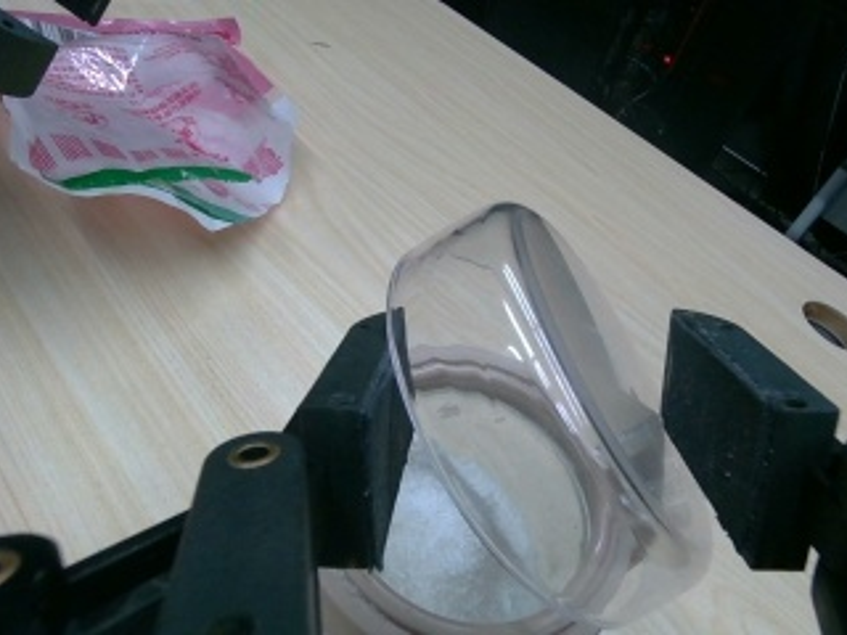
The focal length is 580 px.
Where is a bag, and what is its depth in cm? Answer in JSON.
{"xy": [154, 120], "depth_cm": 27.3}
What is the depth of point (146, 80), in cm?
28.5
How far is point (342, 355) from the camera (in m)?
0.09
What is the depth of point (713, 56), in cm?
171.2
